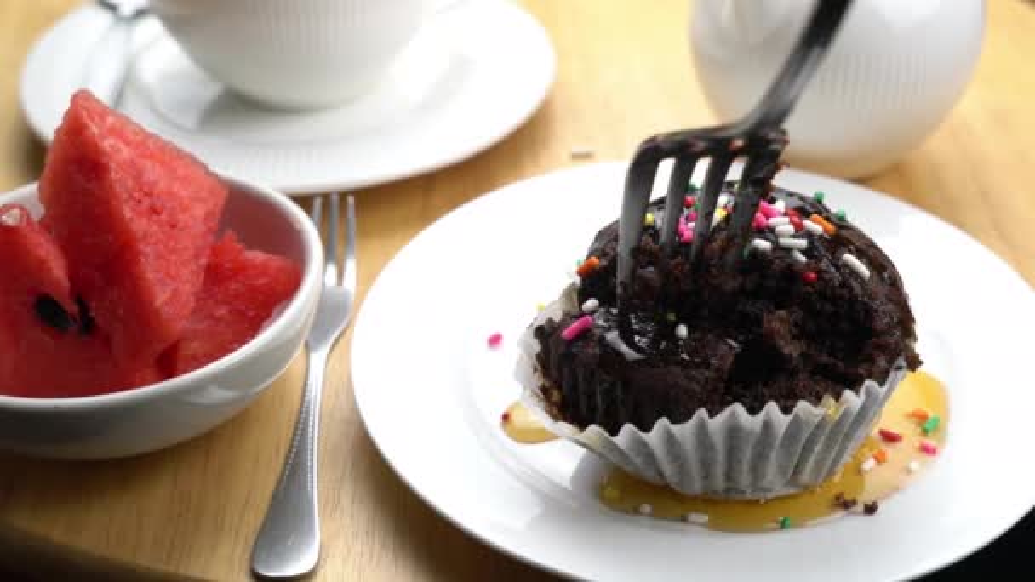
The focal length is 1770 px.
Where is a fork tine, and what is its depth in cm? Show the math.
Location: (632, 220)
Opposite edges: (618, 308), (642, 145)
Size in the image = √((642 − 618)² + (308 − 145)²) = 165 px
True size ≈ 3.0 cm
Depth = focal length × true size / size in the image = 1770 × 3.0 / 165 = 32.2 cm
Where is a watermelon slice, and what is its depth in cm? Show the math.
Location: (128, 225)
Opposite edges: (87, 92), (165, 348)
Size in the image = √((165 − 87)² + (348 − 92)²) = 268 px
True size ≈ 5.0 cm
Depth = focal length × true size / size in the image = 1770 × 5.0 / 268 = 33.0 cm
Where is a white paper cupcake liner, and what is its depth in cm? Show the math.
Location: (724, 436)
Opposite edges: (523, 402), (853, 450)
Size in the image = √((853 − 523)² + (450 − 402)²) = 333 px
True size ≈ 6.1 cm
Depth = focal length × true size / size in the image = 1770 × 6.1 / 333 = 32.4 cm
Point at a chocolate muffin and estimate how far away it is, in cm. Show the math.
Location: (726, 351)
Opposite edges: (525, 388), (909, 317)
Size in the image = √((909 − 525)² + (388 − 317)²) = 391 px
True size ≈ 7.2 cm
Depth = focal length × true size / size in the image = 1770 × 7.2 / 391 = 32.6 cm
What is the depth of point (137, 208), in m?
0.33
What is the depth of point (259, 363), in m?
0.32
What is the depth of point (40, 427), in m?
0.31
